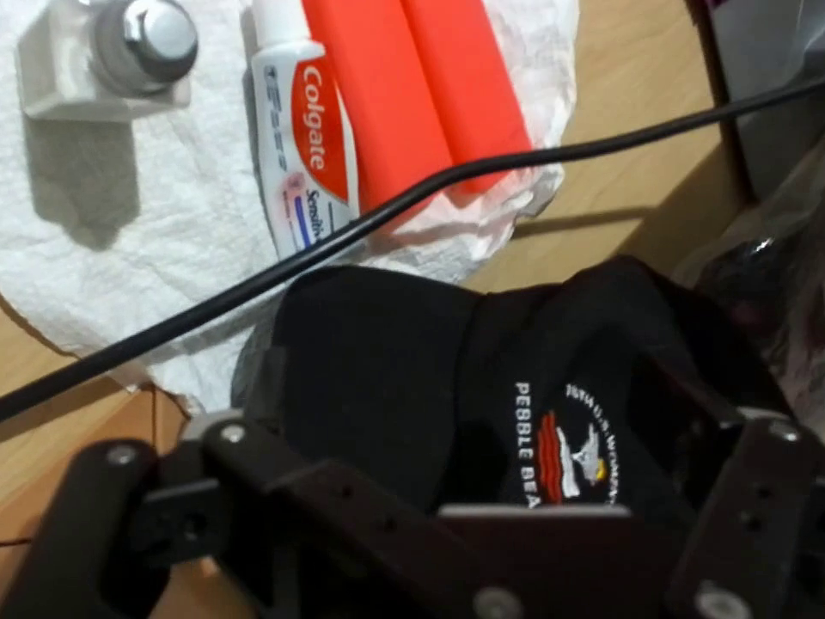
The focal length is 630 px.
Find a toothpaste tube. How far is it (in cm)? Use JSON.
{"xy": [305, 134], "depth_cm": 22.1}
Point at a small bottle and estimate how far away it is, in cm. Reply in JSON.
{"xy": [106, 50], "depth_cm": 13.2}
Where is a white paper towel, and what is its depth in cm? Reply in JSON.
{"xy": [106, 213], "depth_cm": 19.8}
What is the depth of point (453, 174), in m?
0.211
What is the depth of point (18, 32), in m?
0.177
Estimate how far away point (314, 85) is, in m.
0.213
